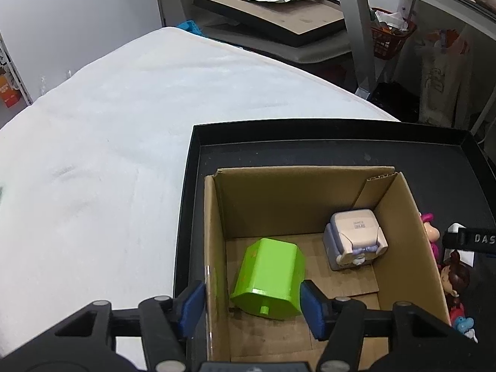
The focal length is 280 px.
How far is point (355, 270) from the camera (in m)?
0.257
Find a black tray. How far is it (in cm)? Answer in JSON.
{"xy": [294, 141], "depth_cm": 35.9}
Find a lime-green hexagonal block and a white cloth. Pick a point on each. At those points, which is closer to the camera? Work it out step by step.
Lime-green hexagonal block: at (269, 277), depth ~ 20.5 cm
White cloth: at (105, 126), depth ~ 39.7 cm
Comparison: 20.5 < 39.7
Closer to the camera: lime-green hexagonal block
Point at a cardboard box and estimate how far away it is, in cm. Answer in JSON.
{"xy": [412, 224], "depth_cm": 19.0}
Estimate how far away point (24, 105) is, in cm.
130.5
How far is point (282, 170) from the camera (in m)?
0.207
